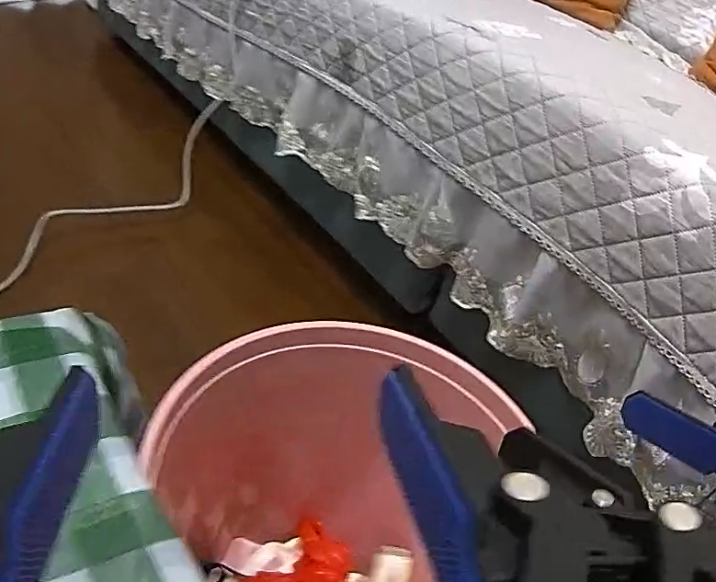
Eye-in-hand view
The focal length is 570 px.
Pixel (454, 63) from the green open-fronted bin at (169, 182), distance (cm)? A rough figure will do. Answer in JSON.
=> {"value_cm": null}
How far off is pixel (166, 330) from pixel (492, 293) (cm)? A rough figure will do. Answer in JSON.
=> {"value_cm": 40}
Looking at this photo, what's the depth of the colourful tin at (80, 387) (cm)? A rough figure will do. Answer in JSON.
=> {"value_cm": null}
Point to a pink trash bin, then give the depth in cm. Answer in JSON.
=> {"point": [214, 396], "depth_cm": 34}
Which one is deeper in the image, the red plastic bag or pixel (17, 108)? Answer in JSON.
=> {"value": "pixel (17, 108)"}
